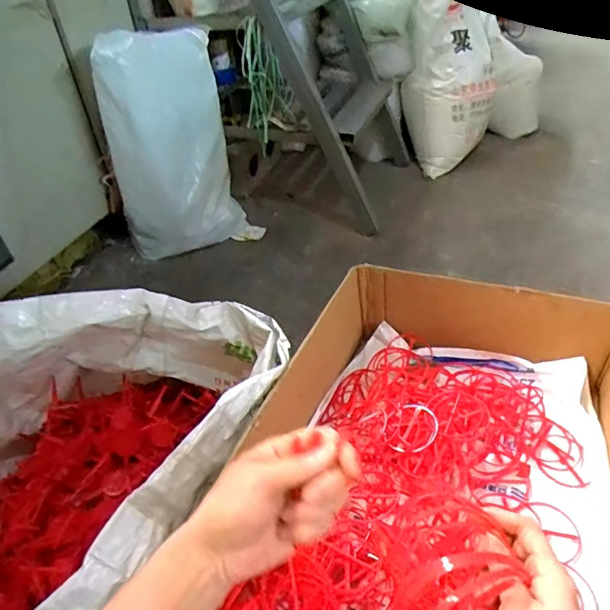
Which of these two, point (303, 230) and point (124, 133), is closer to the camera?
point (124, 133)

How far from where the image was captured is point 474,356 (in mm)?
877

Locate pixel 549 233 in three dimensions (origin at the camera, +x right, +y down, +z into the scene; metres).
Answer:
(0.741, -0.216, 1.405)

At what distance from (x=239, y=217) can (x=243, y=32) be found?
0.511 metres

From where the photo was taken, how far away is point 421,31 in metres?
1.554

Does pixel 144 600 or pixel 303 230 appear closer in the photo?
pixel 144 600

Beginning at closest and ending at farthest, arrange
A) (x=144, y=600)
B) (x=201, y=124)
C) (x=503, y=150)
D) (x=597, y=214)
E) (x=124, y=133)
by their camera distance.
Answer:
(x=144, y=600), (x=124, y=133), (x=201, y=124), (x=597, y=214), (x=503, y=150)

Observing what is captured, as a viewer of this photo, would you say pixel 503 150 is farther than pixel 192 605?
Yes

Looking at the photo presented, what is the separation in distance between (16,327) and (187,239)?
754 mm

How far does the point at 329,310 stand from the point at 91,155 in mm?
1050

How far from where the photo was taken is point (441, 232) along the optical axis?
142.8 cm

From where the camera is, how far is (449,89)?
63.53 inches

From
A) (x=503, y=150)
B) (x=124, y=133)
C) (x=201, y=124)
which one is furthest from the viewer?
(x=503, y=150)

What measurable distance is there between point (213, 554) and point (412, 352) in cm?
64.6

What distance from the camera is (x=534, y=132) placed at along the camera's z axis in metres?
1.922

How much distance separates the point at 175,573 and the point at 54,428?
0.655 metres

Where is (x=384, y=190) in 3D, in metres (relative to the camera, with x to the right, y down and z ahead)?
(0.274, -0.396, 1.602)

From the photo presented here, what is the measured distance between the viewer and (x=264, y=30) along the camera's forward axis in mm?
1235

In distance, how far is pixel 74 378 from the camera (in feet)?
2.827

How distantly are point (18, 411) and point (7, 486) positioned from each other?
12.6 centimetres

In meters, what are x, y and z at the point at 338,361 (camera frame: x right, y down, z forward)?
(0.062, 0.103, 0.855)

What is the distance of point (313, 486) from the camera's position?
0.316 m

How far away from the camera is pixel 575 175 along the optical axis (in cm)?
163.4
